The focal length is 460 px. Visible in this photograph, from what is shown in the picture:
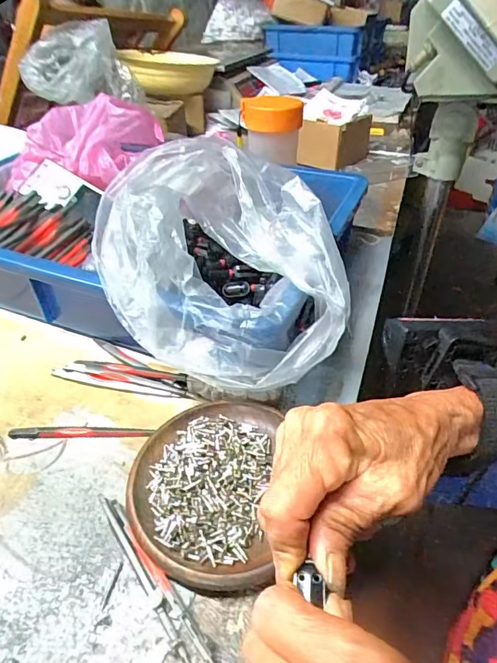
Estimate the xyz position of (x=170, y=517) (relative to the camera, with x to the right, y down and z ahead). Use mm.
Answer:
(-44, 103, 255)

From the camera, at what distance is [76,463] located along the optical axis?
0.992 feet

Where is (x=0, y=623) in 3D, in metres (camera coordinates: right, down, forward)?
(-0.123, 0.145, 0.228)

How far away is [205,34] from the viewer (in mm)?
1255

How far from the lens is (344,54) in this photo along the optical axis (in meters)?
1.273

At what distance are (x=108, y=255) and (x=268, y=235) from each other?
12.1 centimetres

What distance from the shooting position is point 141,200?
316mm

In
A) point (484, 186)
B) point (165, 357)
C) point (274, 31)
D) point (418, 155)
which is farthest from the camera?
point (484, 186)

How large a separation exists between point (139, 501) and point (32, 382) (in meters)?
0.154

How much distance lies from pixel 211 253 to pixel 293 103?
25.7 centimetres

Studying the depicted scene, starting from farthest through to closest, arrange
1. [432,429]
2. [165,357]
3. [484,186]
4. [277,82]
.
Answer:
1. [484,186]
2. [277,82]
3. [165,357]
4. [432,429]

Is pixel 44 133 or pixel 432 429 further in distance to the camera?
pixel 44 133

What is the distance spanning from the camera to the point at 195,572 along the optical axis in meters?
0.234

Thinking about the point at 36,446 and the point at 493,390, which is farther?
the point at 36,446

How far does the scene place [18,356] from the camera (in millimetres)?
385

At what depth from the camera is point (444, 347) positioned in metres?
0.261

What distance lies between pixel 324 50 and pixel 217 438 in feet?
4.318

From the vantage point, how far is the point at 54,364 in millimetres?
371

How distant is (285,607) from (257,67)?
115.2 cm

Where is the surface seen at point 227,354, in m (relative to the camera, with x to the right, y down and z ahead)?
(-0.014, 0.015, 0.301)

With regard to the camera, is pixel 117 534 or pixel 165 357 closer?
pixel 117 534

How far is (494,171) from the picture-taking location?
2.131 m

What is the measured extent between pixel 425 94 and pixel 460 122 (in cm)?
10.7
